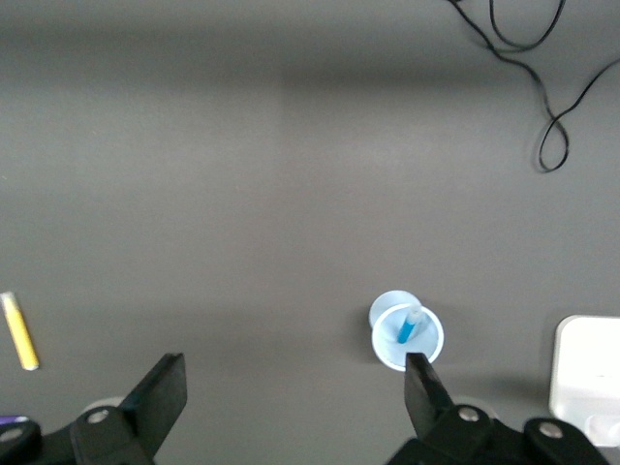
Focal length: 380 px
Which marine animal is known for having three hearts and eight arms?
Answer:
The octopus
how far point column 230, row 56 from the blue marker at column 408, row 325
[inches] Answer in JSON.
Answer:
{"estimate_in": 18.4}
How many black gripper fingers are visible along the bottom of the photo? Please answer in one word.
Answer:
Two
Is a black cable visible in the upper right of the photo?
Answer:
Yes, a black cable is visible in the upper right.
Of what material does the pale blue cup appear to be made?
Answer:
The pale blue cup appears to be made of plastic.
